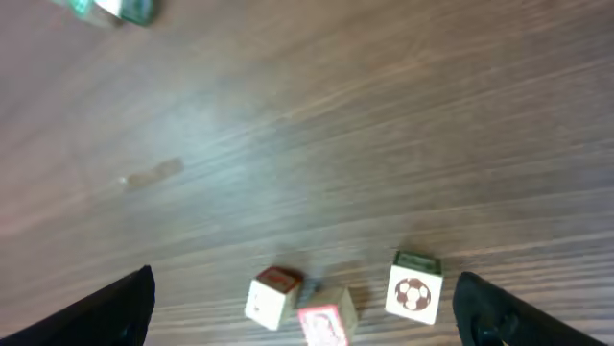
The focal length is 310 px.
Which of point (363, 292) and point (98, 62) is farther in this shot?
point (98, 62)

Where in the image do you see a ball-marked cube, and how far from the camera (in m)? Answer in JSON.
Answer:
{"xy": [413, 291], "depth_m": 0.187}

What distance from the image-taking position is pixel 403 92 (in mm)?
208

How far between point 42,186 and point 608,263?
1.753 feet

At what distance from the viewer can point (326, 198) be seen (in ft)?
0.768

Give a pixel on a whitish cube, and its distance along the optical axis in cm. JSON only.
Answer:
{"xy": [270, 299], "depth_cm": 22.7}

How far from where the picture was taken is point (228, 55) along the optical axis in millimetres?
259

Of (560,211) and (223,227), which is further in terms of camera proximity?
(223,227)

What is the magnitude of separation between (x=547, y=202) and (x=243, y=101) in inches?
8.69

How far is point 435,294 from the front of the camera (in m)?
0.183

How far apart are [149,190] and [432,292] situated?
0.871 feet

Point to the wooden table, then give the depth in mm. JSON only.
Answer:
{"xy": [317, 144], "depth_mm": 234}

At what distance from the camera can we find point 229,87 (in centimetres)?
26.1

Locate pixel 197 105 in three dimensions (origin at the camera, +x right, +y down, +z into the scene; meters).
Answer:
(-0.095, -0.059, 0.276)

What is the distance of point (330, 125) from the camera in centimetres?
22.9

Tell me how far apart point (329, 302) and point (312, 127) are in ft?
0.412

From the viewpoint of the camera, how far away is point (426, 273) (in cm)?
18.5

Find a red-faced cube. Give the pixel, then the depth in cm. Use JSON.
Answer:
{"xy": [326, 324], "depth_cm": 20.9}

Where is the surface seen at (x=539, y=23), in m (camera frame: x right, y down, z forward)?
(0.135, -0.085, 0.176)

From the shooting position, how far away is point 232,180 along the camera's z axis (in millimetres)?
266

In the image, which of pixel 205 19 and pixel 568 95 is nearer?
pixel 568 95
